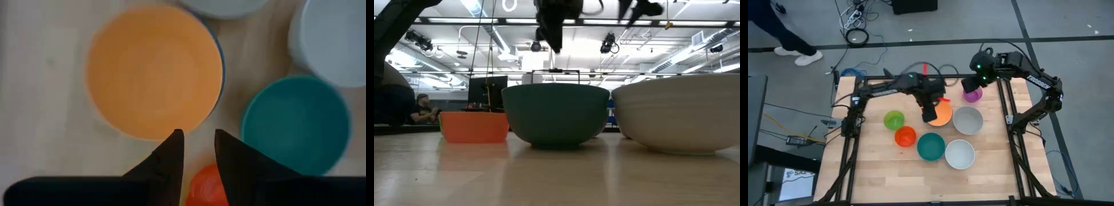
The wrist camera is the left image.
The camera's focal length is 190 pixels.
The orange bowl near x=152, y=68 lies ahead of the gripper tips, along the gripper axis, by 196 millimeters.
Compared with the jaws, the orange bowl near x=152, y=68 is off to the left.
